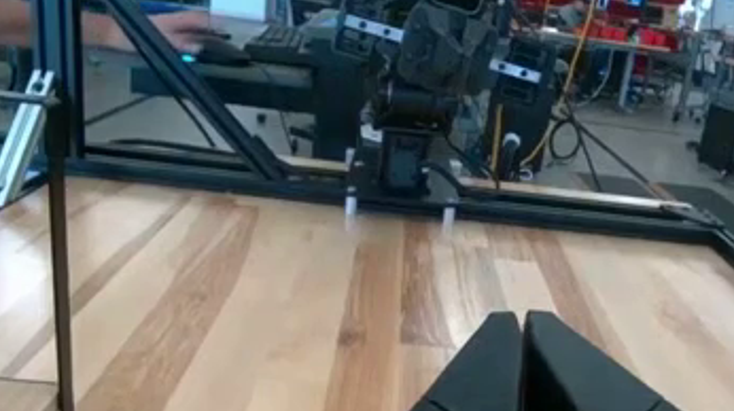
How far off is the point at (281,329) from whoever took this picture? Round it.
49 cm
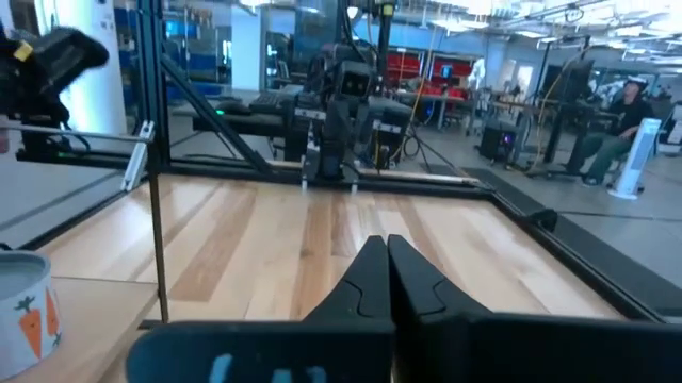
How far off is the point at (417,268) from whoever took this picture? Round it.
8 cm
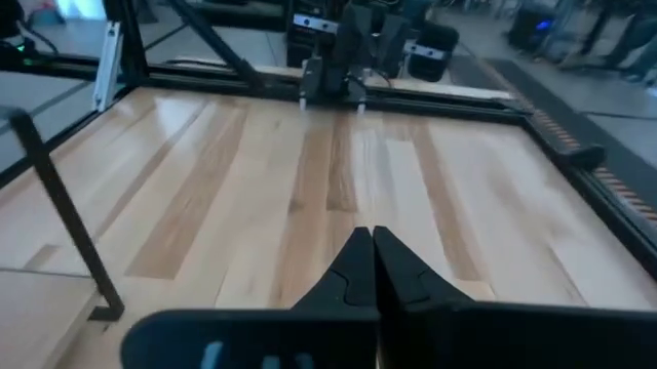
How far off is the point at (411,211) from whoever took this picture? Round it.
41 cm
